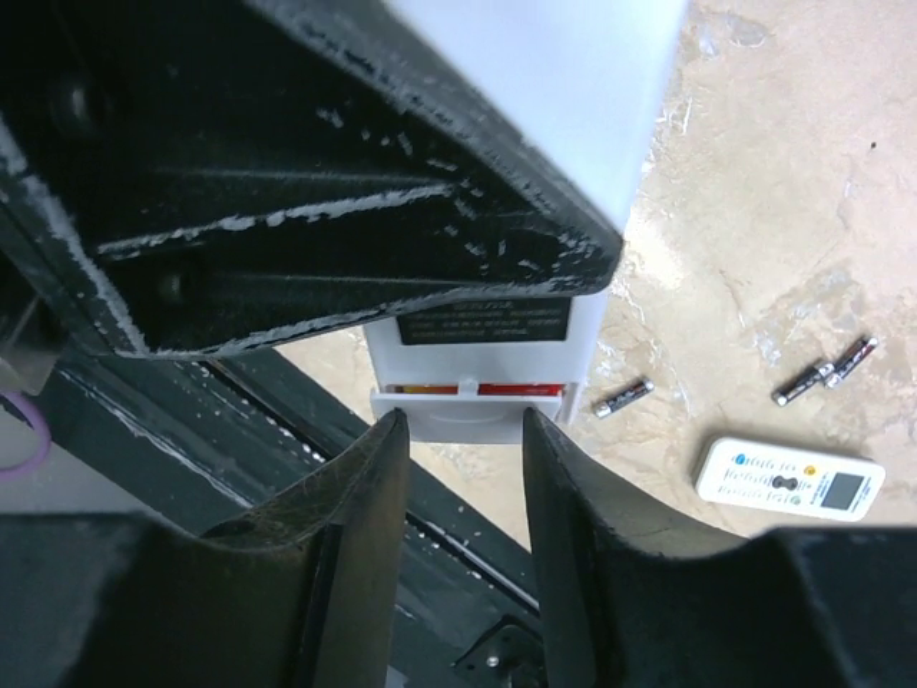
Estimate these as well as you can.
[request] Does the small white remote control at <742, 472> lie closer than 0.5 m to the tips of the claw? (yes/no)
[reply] Yes
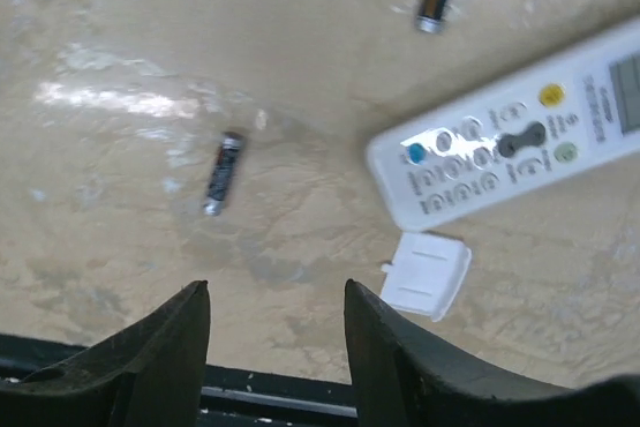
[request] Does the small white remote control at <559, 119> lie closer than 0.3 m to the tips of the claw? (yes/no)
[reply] Yes
